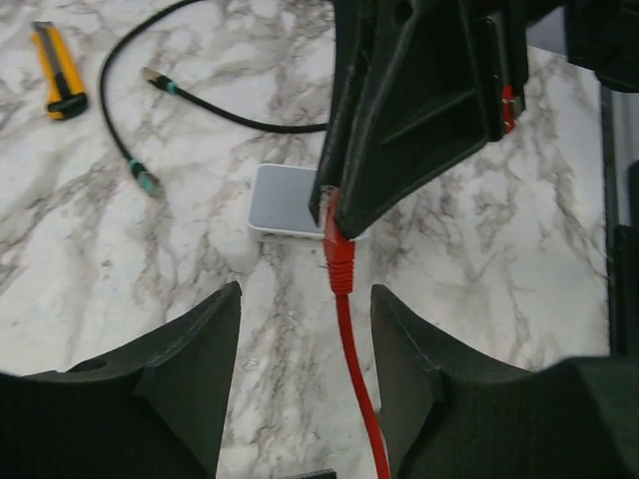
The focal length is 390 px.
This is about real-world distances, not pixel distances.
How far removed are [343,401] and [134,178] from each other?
0.875 ft

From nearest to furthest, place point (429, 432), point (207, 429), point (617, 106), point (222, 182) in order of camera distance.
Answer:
point (429, 432), point (207, 429), point (222, 182), point (617, 106)

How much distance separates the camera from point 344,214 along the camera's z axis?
14.3 centimetres

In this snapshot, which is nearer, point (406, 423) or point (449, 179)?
point (406, 423)

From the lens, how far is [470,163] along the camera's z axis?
0.41 m

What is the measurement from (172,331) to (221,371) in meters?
0.03

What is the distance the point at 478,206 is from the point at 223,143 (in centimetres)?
25.9

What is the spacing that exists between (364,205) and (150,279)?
0.23 meters

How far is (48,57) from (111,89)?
0.07 metres

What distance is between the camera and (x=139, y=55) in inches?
17.13

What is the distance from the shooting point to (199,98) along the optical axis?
1.356 feet

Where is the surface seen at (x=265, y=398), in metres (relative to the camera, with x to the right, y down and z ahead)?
(-0.042, 0.112, 0.283)

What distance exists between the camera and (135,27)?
452mm

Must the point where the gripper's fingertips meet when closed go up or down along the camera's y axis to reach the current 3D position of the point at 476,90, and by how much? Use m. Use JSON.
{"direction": "up", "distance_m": 0.081}

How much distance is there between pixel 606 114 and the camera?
462 millimetres

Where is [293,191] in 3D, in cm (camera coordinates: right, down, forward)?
(-2.6, -4.6, 34.2)

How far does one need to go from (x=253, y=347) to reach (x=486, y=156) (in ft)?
1.01

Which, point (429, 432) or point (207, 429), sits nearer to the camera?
point (429, 432)

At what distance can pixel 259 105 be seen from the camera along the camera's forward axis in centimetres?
41.6

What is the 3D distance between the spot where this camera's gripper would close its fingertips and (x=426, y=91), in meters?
0.10

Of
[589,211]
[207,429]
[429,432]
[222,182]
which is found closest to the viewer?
[429,432]

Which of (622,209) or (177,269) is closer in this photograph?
(177,269)

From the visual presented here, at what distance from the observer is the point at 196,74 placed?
429mm

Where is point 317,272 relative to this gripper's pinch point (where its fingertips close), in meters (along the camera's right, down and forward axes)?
(0.002, 0.005, 0.183)

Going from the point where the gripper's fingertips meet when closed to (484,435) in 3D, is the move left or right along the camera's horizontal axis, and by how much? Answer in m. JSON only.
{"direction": "right", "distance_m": 0.029}

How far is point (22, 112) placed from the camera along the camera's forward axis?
1.257 feet

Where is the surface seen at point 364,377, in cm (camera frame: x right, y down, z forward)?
(3.2, 10.1, 29.6)
